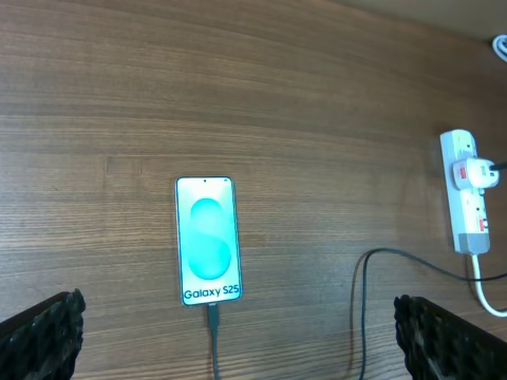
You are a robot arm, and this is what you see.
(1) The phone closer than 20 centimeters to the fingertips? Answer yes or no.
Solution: No.
